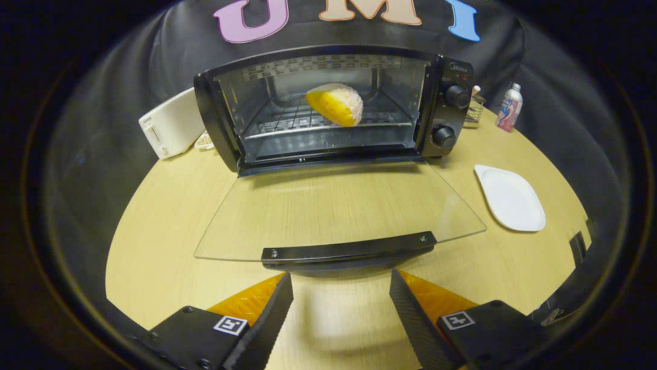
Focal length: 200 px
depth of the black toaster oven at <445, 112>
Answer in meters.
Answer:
Close to 0.203 meters.
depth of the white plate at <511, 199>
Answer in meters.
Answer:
Close to 0.204 meters.
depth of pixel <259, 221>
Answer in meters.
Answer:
Close to 0.229 meters.
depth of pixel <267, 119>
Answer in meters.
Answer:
Close to 0.307 meters.
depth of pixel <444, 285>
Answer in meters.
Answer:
Close to 0.149 meters.
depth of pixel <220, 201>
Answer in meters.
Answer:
Close to 0.261 meters.
